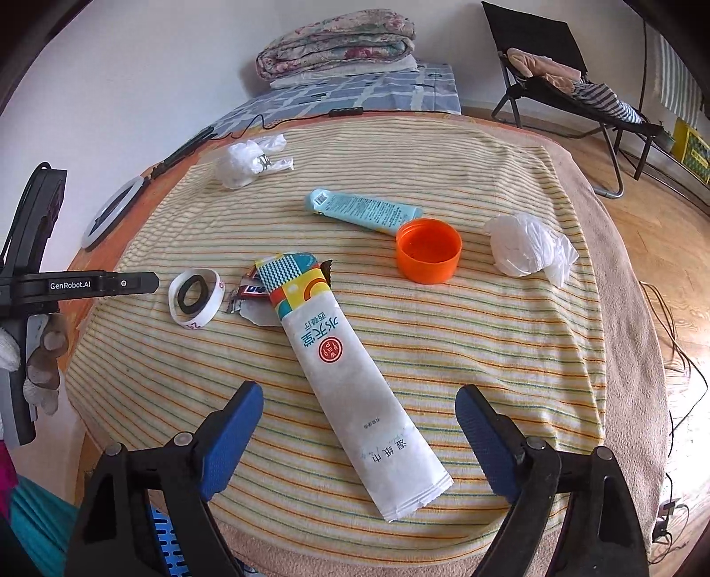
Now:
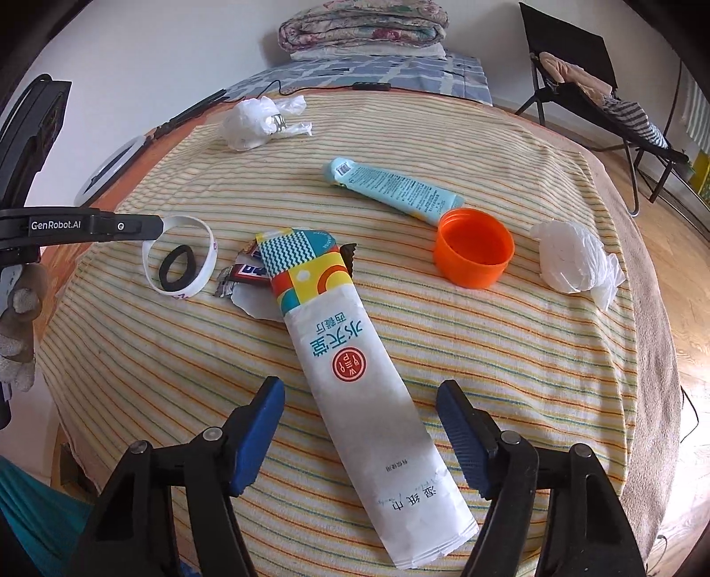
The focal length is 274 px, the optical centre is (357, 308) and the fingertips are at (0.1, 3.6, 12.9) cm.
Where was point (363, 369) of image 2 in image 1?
[341, 351]
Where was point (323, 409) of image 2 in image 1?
[314, 386]
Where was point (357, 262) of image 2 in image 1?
[335, 274]
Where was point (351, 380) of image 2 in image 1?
[332, 361]
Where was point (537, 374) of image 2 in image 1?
[493, 347]
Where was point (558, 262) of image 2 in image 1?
[505, 251]
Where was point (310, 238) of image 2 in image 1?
[297, 259]
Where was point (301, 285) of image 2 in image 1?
[291, 296]
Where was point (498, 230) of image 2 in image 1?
[449, 232]
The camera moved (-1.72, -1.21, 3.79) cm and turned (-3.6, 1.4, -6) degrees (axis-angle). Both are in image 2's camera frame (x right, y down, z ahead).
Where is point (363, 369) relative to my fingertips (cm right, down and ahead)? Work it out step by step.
Same point in image 1: (341, 351)
Lens distortion: small
Without the rotation = (341, 351) rotated by (3.6, -1.4, 6) degrees = (331, 331)
Parallax in y = 331 - 369 = -38 px
Pixels from centre = 331 - 308 = 23 px
Depth = (focal length · move down - pixels from centre · move ahead) / parallax = (274 · (-1.21) - 23 · 3.79) / (-38) = (-331.54 - 87.17) / (-38) = -418.71 / (-38) = 11.0 cm
Right of the camera = (x - centre x) · depth / focal length = (363 - 357) · 11.0 / 274 = 0.2 cm
Down from the camera = (y - centre y) · depth / focal length = (369 - 308) · 11.0 / 274 = 2.4 cm
Offset = (right, down, depth) - fingertips = (0.2, 2.4, 11.0) - (0.1, 3.6, 12.9) = (0.1, -1.2, -1.9) cm
Between the fingers? maybe
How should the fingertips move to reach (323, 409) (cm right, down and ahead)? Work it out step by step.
Same point in image 1: (314, 386)
Lens distortion: small
Without the rotation = (314, 386) rotated by (3.6, -1.4, 6) degrees = (301, 363)
Parallax in y = 363 - 409 = -46 px
Pixels from centre = 363 - 308 = 55 px
Depth = (focal length · move down - pixels from centre · move ahead) / parallax = (274 · (-1.21) - 55 · 3.79) / (-46) = (-331.54 - 208.45) / (-46) = -539.99 / (-46) = 11.7 cm
Right of the camera ≈ -1.5 cm
Down from the camera ≈ 4.6 cm
Offset = (right, down, depth) - fingertips = (-1.5, 4.6, 11.7) - (0.1, 3.6, 12.9) = (-1.6, 1.0, -1.2) cm
Between the fingers? yes
